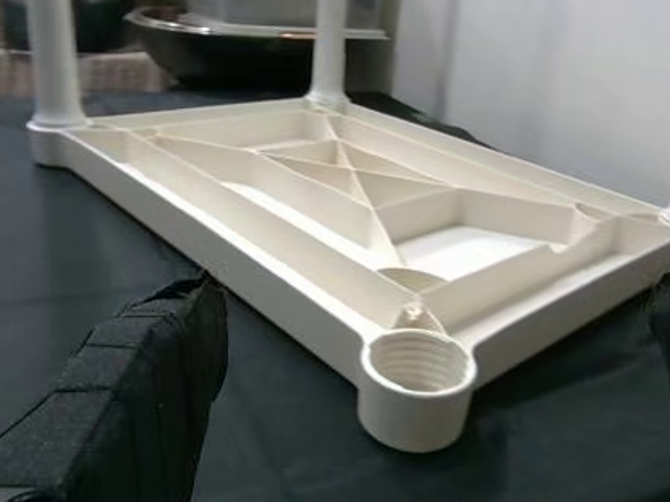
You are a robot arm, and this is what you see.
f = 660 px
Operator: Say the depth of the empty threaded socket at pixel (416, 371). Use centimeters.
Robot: 30.5 centimetres.
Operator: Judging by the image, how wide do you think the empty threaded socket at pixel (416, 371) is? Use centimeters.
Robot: 5.1 centimetres.
